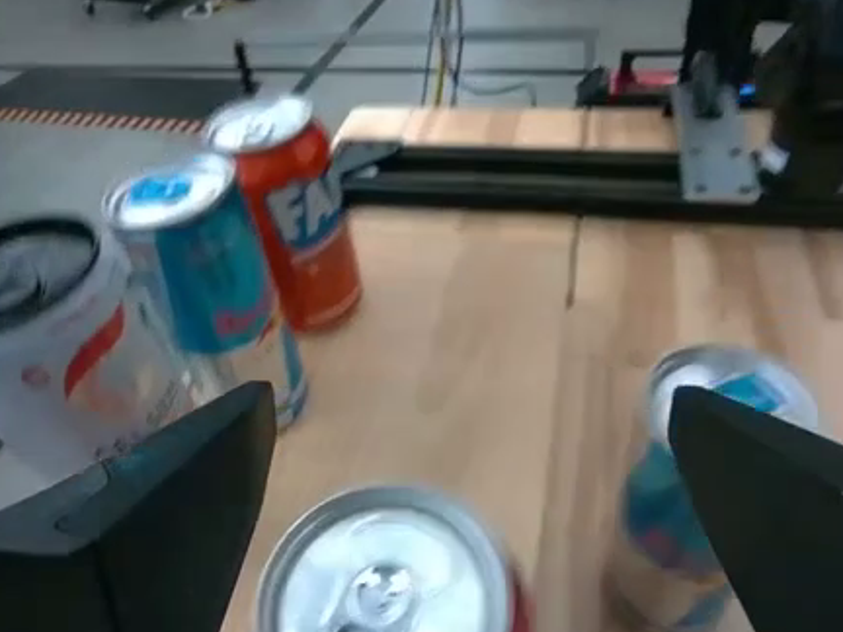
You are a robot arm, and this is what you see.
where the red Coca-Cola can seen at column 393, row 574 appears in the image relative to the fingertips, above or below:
Below.
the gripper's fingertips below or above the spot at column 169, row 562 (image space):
Above.
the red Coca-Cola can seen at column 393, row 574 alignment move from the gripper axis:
Left: 1 in, down: 2 in.
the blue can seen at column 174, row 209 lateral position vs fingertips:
Left: 4 in.
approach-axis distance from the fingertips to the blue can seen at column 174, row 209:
5 in.
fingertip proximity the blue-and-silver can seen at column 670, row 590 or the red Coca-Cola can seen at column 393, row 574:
The red Coca-Cola can.
